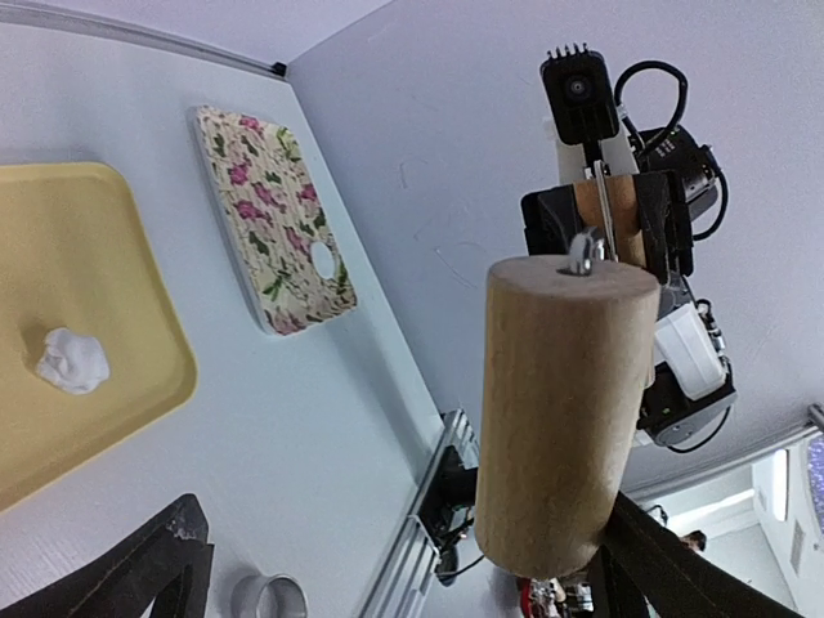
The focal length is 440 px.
### Which side should I shove the yellow rectangular plastic tray near (79, 269) from, right or left, so it slides out of the frame across the more distant side edge?
left

### Which side edge of the image is the rolling pin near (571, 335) not close to, right or left?
left

### Would cropping away the right half of the photo leave the rolling pin in it?
no

### To back away from the yellow rectangular plastic tray near (79, 269), should the gripper move toward the left or right side of the image?
right

